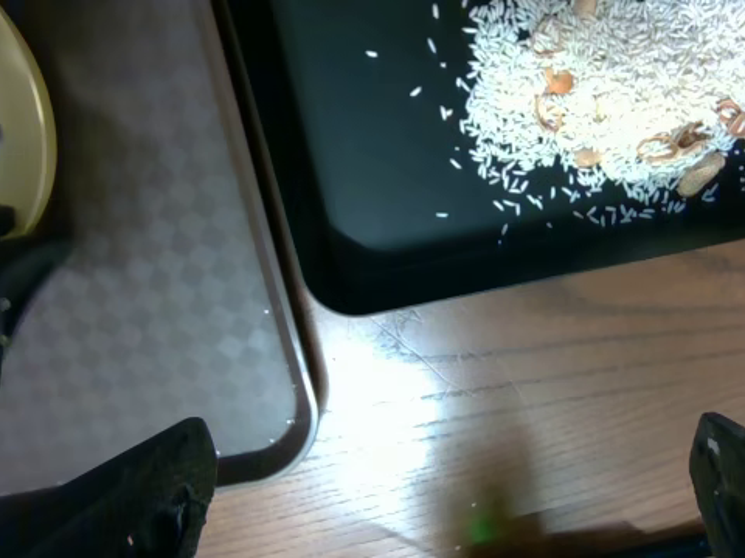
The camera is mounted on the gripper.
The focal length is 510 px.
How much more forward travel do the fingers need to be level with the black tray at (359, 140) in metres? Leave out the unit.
0.19

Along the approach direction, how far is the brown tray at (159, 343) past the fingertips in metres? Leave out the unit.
0.17

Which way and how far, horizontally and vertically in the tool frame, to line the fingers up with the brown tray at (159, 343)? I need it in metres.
left 0.16, down 0.08

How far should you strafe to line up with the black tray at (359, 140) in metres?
left 0.04

